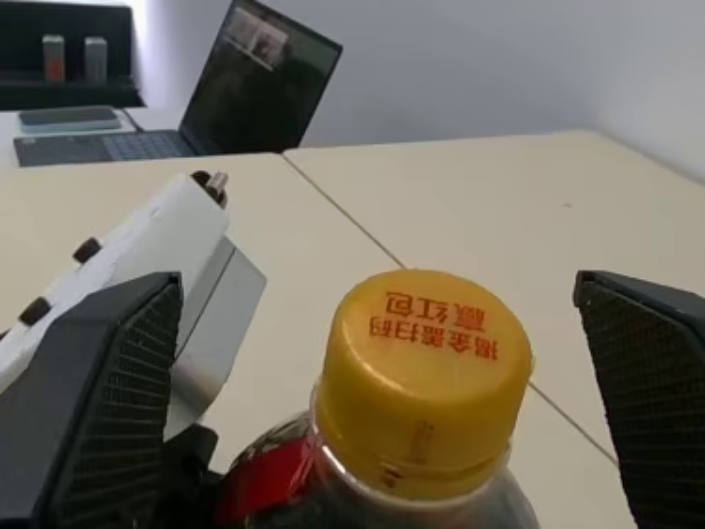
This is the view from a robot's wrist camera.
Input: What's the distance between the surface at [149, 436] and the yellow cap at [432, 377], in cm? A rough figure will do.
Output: Approx. 3 cm
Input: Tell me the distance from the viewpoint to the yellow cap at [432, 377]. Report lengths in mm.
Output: Approx. 88 mm
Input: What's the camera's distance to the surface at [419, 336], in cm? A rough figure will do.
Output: Approx. 9 cm
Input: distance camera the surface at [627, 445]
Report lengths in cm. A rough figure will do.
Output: Approx. 9 cm
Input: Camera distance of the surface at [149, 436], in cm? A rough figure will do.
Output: Approx. 8 cm
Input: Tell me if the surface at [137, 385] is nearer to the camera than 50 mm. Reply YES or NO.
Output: NO
